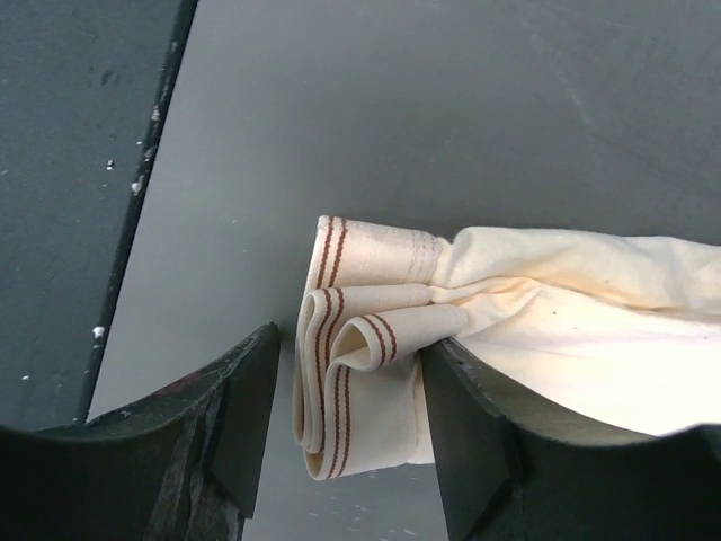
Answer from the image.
Identify the one closer to the camera: the spot at pixel <172, 304> or the spot at pixel <238, 103>.
The spot at pixel <238, 103>

Work out how far the spot at pixel <643, 369> is from the camera's viewpoint. Round it. Write numbers in words.
Six inches

Which of the spot at pixel <21, 395> and the spot at pixel <620, 459> is at the front, depth-wise?
The spot at pixel <620, 459>

How far back from the lens is the spot at pixel <264, 24>? Round it. Write numbers in words.
Five inches

i need the depth for the spot at pixel <344, 241>
Round it. Write numbers in words.
Five inches

Compute the norm of the vector from the spot at pixel <172, 304> to the spot at pixel <21, 395>. Round it. Write numbers in words.
Three inches

